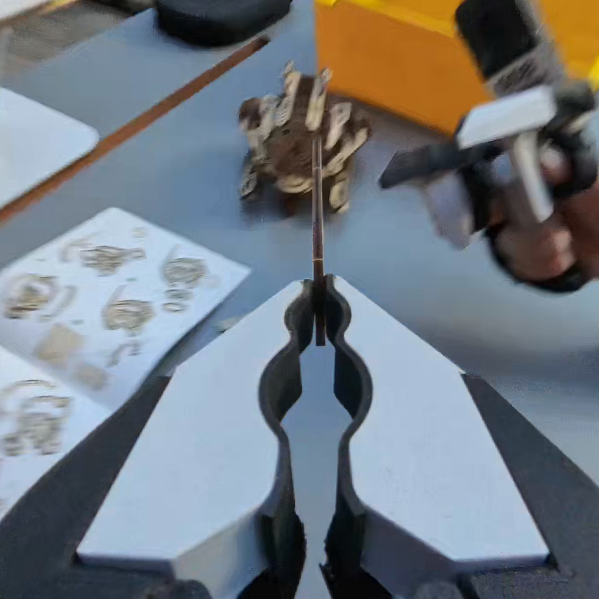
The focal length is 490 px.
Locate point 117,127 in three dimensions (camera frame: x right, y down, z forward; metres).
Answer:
(-0.181, -0.168, 0.516)

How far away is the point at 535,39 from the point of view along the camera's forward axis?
1.007ft

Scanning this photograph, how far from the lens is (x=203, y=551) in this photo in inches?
2.53

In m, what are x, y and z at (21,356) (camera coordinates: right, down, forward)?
(-0.186, 0.041, 0.338)

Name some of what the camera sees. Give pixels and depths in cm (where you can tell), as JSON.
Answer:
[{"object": "yellow bin", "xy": [397, 50], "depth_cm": 49.6}, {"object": "open instruction booklet", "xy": [4, 375], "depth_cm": 31.8}, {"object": "part-built wooden model", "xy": [302, 138]}, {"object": "grey table", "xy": [530, 312], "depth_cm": 38.5}]

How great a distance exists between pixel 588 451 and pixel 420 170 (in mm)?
219

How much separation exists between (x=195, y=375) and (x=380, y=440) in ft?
0.13

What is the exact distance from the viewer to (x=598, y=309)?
1.274 ft

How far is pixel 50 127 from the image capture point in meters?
0.50

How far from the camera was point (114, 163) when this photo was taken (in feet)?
1.57

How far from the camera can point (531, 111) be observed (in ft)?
0.74

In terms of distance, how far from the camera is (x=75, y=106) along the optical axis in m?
0.54

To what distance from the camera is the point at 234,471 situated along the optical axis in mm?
76
